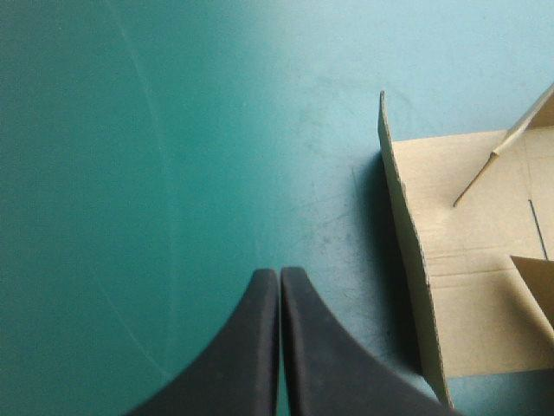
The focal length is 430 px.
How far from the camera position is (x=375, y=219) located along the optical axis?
34.0 centimetres

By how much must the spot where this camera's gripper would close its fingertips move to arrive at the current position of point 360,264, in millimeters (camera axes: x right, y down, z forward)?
(66, 29, 211)

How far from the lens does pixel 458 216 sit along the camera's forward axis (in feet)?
1.100

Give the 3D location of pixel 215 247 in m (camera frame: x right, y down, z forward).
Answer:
(-0.047, 0.049, 0.344)

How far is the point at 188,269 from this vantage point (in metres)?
0.341

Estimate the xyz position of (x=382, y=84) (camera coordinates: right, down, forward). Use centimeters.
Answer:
(9.4, -8.9, 37.4)

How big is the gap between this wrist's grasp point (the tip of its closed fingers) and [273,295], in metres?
0.023

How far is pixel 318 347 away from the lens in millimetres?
77

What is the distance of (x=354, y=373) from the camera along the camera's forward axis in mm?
69

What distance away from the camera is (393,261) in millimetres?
329

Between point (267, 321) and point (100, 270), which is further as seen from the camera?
point (100, 270)

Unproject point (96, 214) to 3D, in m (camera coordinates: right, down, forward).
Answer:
(-0.148, 0.023, 0.361)

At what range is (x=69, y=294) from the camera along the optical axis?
0.343 metres

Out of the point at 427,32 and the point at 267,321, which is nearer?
the point at 267,321

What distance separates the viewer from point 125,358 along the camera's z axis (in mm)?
325

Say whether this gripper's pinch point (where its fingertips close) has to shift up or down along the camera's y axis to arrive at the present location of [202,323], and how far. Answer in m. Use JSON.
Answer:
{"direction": "down", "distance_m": 0.073}

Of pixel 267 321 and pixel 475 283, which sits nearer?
pixel 267 321

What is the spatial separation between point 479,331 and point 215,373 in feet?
0.976

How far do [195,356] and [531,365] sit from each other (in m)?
0.239

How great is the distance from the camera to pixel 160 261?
34.5 cm

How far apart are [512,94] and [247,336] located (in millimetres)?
362

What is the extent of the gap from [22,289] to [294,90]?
27.9 centimetres

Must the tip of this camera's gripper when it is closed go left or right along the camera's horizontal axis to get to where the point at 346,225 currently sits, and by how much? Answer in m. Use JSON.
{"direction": "right", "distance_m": 0.057}

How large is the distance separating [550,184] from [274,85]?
0.237 m

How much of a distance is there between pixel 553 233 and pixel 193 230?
0.910 feet
